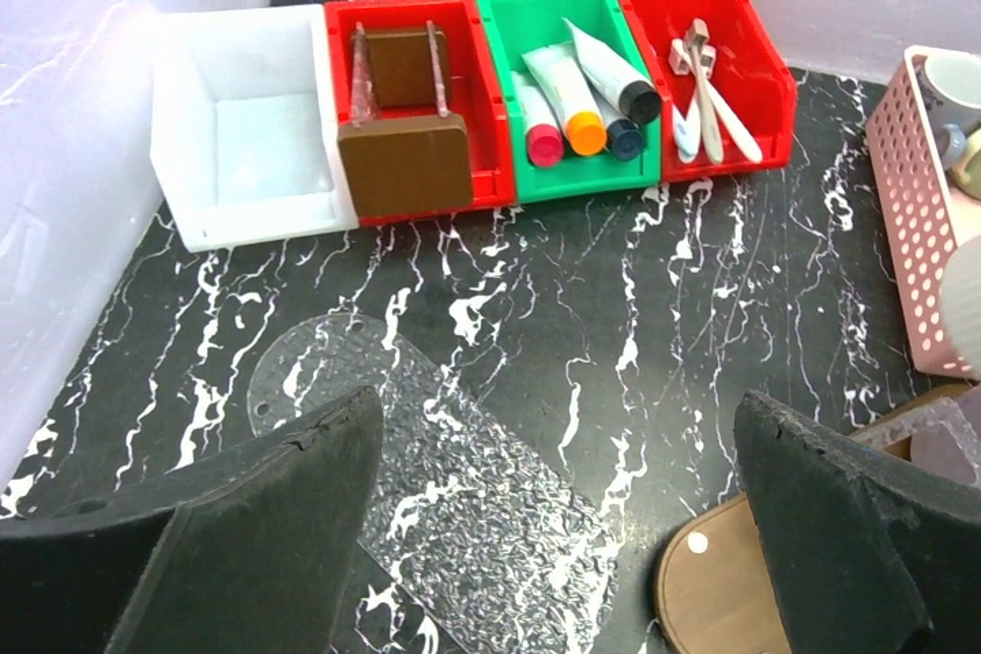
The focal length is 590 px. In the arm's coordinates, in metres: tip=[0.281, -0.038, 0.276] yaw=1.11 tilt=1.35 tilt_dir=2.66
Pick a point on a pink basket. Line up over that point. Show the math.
Pink basket: at (932, 214)
Where the gripper would land: (518, 542)
Error right in the image ≈ 0.307 m
Error up in the image ≈ 0.235 m
Image right, in the arm's axes = (cos(yaw), sin(yaw)) = (cos(1.11), sin(1.11)) = (0.445, 0.896)
Image up, in the arm's axes = (-sin(yaw), cos(yaw)) = (-0.896, 0.445)
Move = error right * image right + error up * image up = 0.307 * (0.445, 0.896) + 0.235 * (-0.896, 0.445) = (-0.074, 0.380) m
New position = tip + move = (0.281, -0.038) + (-0.074, 0.380) = (0.207, 0.342) m
Length of the move = sqrt((-0.074)^2 + 0.380^2) = 0.387 m
Lined up already (within 0.02 m)? 0.387 >= 0.02, so no
